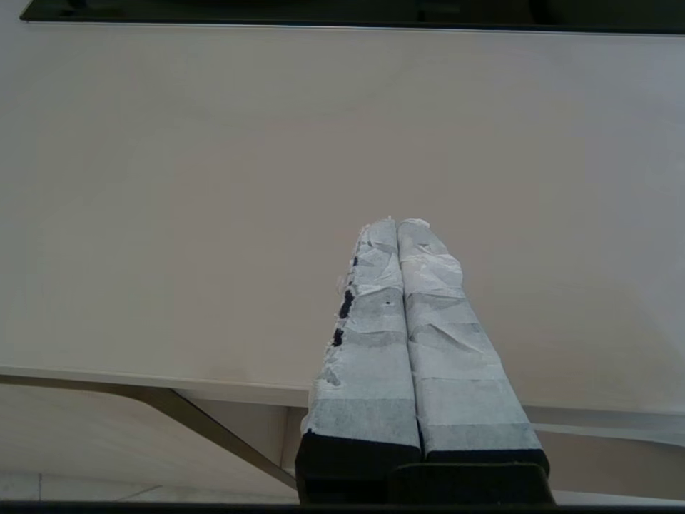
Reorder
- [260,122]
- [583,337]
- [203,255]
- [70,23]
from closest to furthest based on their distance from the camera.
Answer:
1. [583,337]
2. [203,255]
3. [260,122]
4. [70,23]

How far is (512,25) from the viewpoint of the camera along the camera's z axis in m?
0.350

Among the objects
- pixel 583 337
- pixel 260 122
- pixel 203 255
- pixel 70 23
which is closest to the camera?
pixel 583 337

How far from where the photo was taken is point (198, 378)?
228mm

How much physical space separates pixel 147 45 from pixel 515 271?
12.65 inches

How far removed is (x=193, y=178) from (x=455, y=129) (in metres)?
0.171

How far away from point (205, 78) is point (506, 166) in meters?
0.222

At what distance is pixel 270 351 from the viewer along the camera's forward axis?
23.3 centimetres

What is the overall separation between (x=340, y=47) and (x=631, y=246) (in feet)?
0.801

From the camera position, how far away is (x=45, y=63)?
35.8 cm

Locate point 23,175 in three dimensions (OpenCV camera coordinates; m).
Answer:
(-0.205, -0.052, 0.302)

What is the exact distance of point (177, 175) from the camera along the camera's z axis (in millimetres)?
295

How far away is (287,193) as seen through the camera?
28.3 centimetres

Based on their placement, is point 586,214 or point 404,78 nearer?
point 586,214

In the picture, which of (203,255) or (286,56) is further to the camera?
(286,56)

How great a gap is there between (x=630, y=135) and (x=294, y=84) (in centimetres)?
22.8

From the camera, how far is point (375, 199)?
10.88 inches

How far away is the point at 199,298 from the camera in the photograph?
250 millimetres

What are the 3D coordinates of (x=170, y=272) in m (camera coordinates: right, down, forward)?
(-0.095, 0.009, 0.260)

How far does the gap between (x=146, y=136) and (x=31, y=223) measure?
8.8cm

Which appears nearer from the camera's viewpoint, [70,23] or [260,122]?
[260,122]

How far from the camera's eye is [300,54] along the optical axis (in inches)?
13.67

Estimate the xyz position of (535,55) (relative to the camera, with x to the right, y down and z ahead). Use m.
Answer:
(0.142, -0.148, 0.333)
